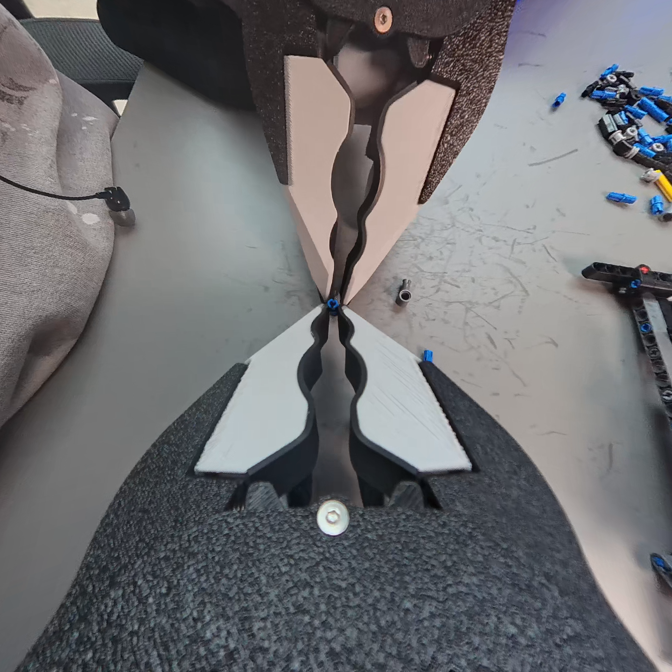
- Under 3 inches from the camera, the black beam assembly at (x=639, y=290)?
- No
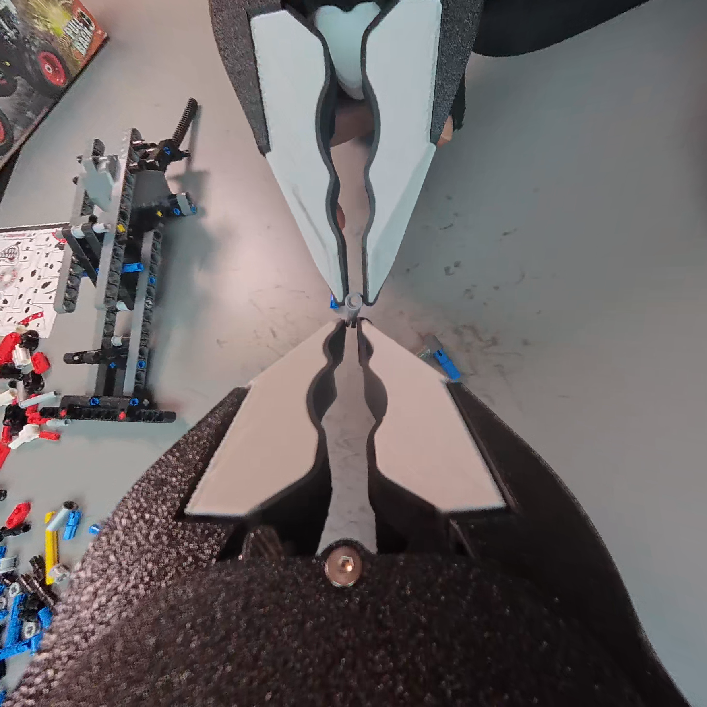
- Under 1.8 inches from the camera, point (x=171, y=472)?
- No
